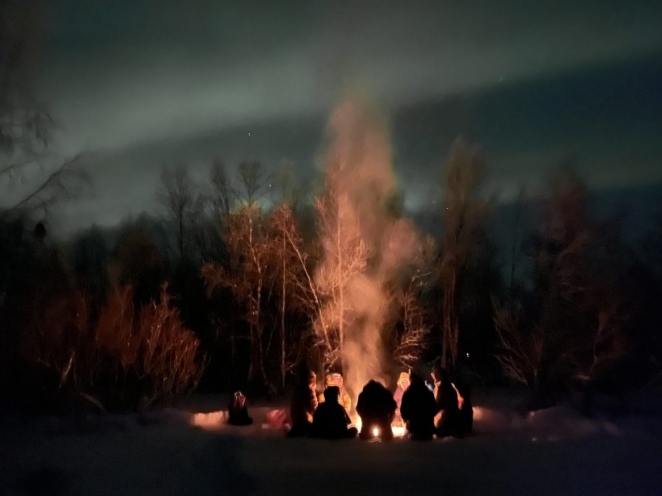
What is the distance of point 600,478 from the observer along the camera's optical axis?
9.23 meters

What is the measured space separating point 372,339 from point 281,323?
27.4 feet

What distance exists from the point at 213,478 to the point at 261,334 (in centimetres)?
2062

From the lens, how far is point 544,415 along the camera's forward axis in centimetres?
1567

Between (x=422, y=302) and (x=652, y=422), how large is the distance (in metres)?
15.7

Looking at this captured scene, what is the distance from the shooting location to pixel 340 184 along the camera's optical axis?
22438 mm

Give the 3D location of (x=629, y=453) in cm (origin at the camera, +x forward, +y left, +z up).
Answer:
(1090, -480, -330)

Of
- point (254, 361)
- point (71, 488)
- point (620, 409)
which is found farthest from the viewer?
point (254, 361)

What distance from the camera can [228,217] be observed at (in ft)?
92.4

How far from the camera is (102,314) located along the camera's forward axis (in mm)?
19547

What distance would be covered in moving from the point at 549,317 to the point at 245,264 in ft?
39.2

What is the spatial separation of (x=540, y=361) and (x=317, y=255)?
9049mm

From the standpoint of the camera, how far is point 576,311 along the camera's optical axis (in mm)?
22359

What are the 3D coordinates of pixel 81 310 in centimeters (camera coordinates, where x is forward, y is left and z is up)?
(1912, 704, -176)

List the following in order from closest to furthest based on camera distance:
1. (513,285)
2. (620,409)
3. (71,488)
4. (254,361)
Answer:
1. (71,488)
2. (620,409)
3. (254,361)
4. (513,285)

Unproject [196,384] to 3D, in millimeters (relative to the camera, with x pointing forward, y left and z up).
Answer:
(22266, 4433, -4497)

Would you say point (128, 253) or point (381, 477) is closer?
point (381, 477)

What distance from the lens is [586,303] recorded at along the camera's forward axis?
22.2 meters

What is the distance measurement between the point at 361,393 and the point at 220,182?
2305 centimetres

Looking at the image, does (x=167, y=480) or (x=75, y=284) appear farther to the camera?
(x=75, y=284)

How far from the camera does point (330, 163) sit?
73.7 feet

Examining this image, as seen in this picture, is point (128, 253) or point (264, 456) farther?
point (128, 253)

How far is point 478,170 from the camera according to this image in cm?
2806
